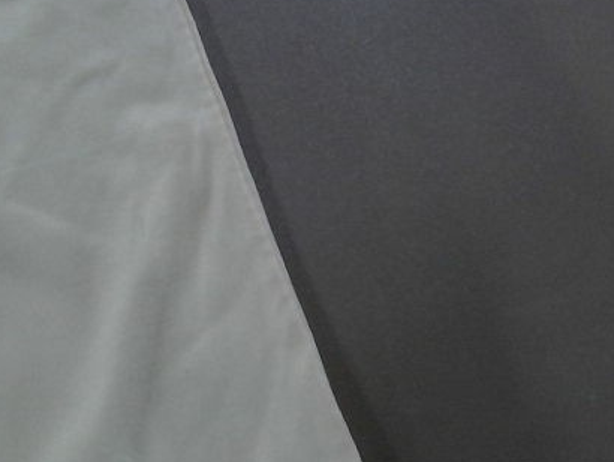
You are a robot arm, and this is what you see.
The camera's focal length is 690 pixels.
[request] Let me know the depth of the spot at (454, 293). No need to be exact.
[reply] Approximately 17cm
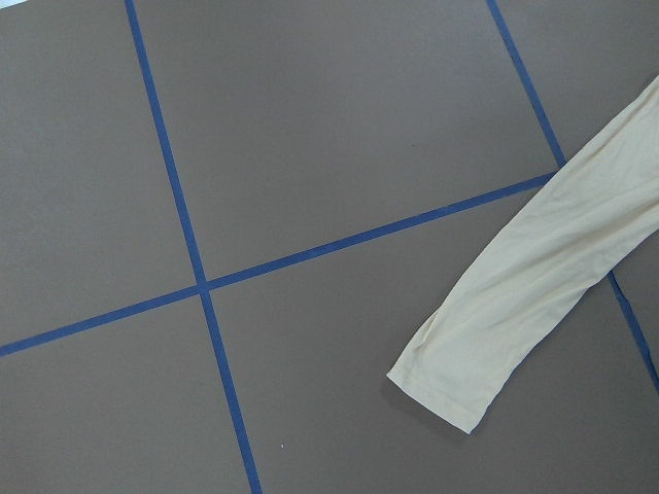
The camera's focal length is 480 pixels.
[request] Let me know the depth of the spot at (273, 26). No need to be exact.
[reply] Approximately 55cm
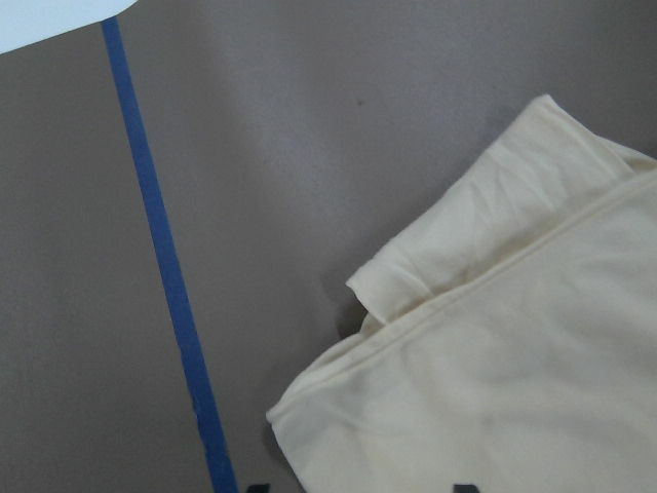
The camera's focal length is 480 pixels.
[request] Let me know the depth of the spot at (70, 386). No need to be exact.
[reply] Approximately 22cm
